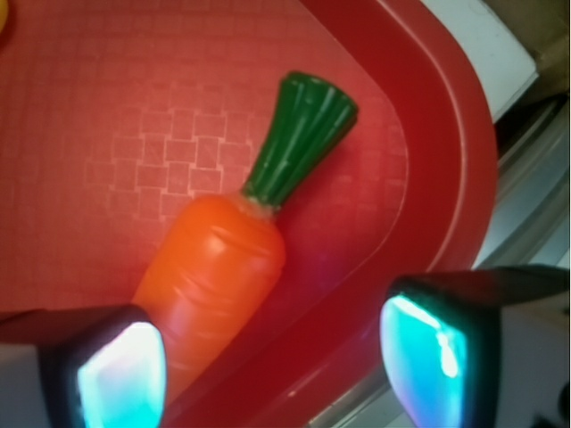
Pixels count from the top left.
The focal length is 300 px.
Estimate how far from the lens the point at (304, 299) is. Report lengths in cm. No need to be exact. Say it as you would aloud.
Nine centimetres
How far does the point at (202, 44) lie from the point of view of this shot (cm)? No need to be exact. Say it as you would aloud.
Nine centimetres
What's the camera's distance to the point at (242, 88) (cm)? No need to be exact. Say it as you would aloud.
Nine centimetres
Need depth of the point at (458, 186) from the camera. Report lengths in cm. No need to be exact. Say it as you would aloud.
Eight centimetres
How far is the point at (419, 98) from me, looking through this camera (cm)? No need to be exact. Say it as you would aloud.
Eight centimetres
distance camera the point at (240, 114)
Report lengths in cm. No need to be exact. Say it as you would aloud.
Nine centimetres
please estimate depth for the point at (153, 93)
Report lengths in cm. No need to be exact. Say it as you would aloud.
Nine centimetres
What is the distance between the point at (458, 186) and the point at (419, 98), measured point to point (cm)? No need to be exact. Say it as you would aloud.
Three centimetres
